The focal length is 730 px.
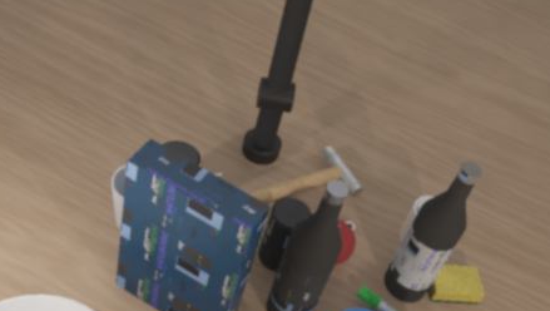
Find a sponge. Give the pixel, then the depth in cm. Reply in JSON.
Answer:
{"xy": [456, 285], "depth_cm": 123.6}

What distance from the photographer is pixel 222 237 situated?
93.8cm

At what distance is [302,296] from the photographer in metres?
1.084

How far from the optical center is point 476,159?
1.504 metres

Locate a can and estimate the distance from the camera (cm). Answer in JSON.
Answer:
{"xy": [280, 230], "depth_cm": 114.0}

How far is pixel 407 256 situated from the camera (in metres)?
1.163

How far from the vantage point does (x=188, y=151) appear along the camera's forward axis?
1213mm

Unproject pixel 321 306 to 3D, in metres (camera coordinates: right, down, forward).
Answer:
(0.076, 0.245, 1.192)

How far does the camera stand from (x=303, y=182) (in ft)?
4.374

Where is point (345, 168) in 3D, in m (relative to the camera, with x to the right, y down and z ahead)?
(0.133, 0.025, 1.374)

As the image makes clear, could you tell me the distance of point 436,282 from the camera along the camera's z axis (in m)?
1.231

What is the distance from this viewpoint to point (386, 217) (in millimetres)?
1348
